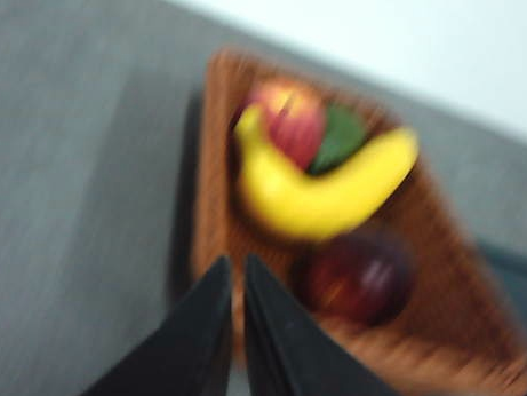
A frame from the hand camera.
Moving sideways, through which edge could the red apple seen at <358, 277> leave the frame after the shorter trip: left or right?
right
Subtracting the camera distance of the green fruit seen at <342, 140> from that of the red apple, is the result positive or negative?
negative
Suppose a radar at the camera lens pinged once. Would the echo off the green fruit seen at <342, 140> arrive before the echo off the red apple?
no
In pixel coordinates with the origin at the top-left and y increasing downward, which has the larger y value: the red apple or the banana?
the red apple
